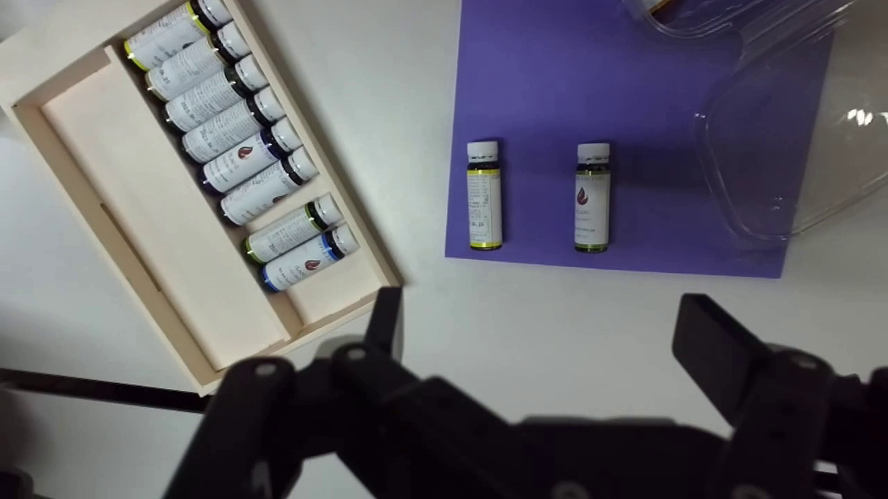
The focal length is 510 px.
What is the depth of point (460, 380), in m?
0.421
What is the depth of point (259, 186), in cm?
36.8
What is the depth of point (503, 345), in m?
0.413
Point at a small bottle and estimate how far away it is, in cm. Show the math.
Pixel: (593, 168)
Edge pixels: (590, 252), (593, 144)
Size in pixels = sqrt((593 - 590)^2 + (252 - 144)^2) = 108 px
Actual size: about 7.7 cm
Depth = focal length * actual size / size in pixels = 510 * 7.7 / 108 = 36.4 cm
